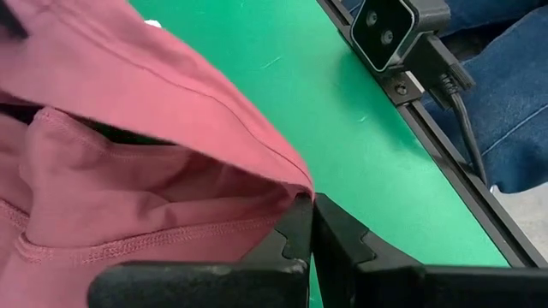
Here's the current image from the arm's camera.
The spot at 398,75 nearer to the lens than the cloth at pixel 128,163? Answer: No.
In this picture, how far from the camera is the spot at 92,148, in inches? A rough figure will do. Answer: 5 inches.
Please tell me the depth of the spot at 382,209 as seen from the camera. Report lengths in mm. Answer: 156 millimeters.
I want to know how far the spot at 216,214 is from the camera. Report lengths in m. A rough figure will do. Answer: 0.13 meters.
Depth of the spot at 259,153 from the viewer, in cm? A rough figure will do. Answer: 12 centimeters.
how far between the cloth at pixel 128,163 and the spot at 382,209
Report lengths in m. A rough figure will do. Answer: 0.14 meters.
